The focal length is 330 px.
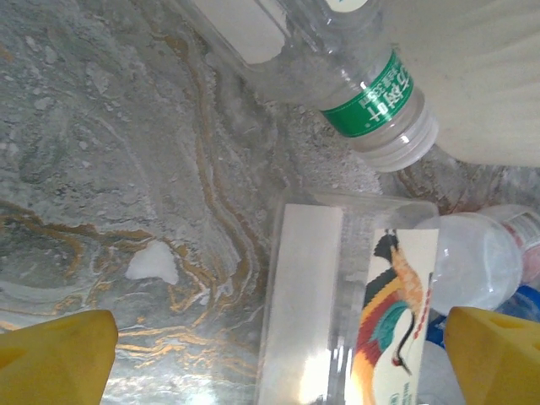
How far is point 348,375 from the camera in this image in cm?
11.5

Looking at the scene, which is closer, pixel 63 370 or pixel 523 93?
pixel 63 370

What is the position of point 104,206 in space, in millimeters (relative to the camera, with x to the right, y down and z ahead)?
(-66, 1, 127)

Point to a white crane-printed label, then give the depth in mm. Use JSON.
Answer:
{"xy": [371, 312], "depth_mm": 115}

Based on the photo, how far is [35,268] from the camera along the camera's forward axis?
0.386ft

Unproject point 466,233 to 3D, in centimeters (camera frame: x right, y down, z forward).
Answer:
(9.8, 1.5, 16.7)

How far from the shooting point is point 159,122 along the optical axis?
0.442 ft

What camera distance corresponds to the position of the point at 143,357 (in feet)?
0.459

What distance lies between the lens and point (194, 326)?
0.492 ft

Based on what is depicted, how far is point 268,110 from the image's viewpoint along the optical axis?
0.523ft

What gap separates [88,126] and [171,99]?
34 millimetres

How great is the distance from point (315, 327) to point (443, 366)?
3.08 inches

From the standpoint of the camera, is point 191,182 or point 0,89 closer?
point 0,89

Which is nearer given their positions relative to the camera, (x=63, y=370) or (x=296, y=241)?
(x=63, y=370)

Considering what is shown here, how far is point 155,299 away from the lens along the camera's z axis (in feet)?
0.460

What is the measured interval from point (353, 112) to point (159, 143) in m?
0.082

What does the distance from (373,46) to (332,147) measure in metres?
0.066

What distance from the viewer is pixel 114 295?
0.432 feet
